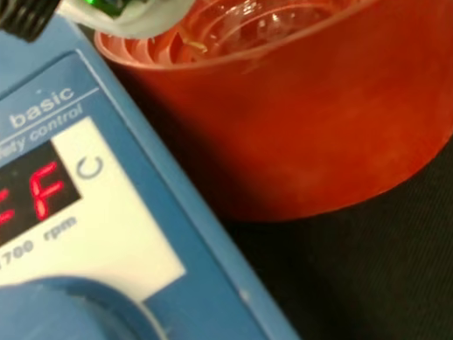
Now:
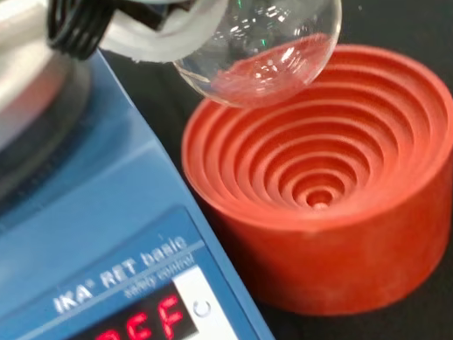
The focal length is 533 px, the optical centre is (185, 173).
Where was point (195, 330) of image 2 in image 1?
[77, 197]
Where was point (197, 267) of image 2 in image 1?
[87, 117]
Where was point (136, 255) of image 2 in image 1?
[4, 119]
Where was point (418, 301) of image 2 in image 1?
[430, 180]
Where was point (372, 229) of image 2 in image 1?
[342, 45]
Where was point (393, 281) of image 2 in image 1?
[389, 150]
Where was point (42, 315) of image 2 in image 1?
out of view
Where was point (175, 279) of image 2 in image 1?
[54, 137]
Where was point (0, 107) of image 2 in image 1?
out of view
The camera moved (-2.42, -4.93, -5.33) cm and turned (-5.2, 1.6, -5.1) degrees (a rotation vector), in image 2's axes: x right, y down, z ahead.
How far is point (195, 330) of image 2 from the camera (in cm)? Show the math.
Same point in image 1: (77, 197)
Lens distortion: small
Without the rotation = (77, 197) rotated by (5.2, -1.6, 5.1) degrees = (62, 138)
Parallax in y = 138 - 330 = -192 px
Pixels from centre = 138 - 173 = -35 px
Depth = (focal length * move down - pixels from centre * move ahead) / parallax = (533 * (-4.93) - (-35) * (-5.33)) / (-192) = (-2627.69 - 186.55) / (-192) = -2814.24 / (-192) = 14.7 cm
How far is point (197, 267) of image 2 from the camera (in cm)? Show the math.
Same point in image 1: (87, 117)
Lens distortion: small
Without the rotation = (87, 117) rotated by (5.2, -1.6, 5.1) degrees = (78, 58)
Parallax in y = 58 - 267 = -209 px
Pixels from centre = 58 - 173 = -115 px
Depth = (focal length * move down - pixels from centre * move ahead) / parallax = (533 * (-4.93) - (-115) * (-5.33)) / (-209) = (-2627.69 - 612.95) / (-209) = -3240.64 / (-209) = 15.5 cm
